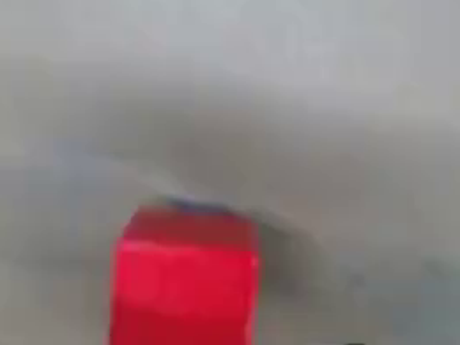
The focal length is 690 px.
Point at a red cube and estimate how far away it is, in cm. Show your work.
Position in the image: (184, 283)
Opposite edges: (114, 283), (256, 300)
Apparent size = sqrt((256 - 114)^2 + (300 - 283)^2) = 143 px
Actual size ≈ 4.9 cm
Distance from the camera = focal length * actual size / apparent size = 690 * 4.9 / 143 = 23.6 cm
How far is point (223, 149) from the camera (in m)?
0.333
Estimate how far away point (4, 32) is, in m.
0.332
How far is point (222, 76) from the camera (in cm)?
32.9
